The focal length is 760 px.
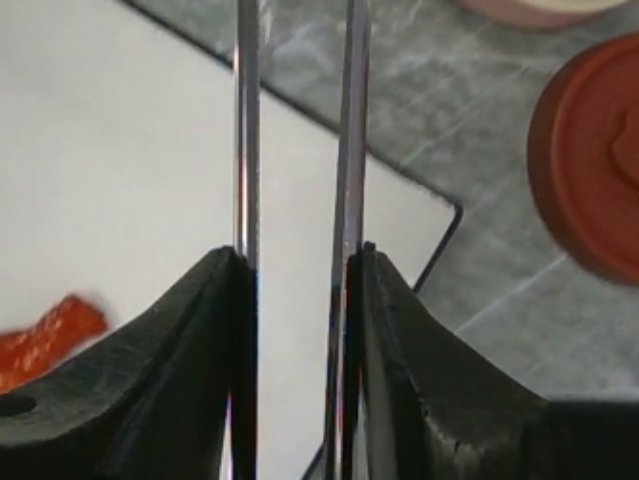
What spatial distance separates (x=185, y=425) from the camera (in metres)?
0.093

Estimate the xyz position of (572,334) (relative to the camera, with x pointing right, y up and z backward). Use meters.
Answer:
(0.112, -0.041, -0.340)

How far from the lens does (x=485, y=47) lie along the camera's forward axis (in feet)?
1.089

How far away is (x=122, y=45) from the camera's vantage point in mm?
295

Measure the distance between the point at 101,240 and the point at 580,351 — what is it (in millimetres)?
211

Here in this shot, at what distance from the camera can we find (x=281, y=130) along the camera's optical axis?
305 millimetres

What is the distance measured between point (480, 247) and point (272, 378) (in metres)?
0.106

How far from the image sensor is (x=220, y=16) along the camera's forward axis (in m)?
0.314

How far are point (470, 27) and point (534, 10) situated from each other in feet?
0.129

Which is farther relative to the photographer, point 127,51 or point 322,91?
point 322,91

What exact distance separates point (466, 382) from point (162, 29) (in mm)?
246

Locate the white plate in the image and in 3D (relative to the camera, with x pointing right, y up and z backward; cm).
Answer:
(79, 139), at (-9.4, 4.0, -29.6)

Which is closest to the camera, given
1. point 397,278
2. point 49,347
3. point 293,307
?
point 397,278

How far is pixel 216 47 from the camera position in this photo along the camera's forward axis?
31.4cm

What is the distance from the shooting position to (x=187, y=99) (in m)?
0.300

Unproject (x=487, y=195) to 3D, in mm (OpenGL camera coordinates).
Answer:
(74, 20, -333)

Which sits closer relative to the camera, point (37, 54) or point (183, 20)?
point (37, 54)

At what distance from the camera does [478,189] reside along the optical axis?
33.2 cm
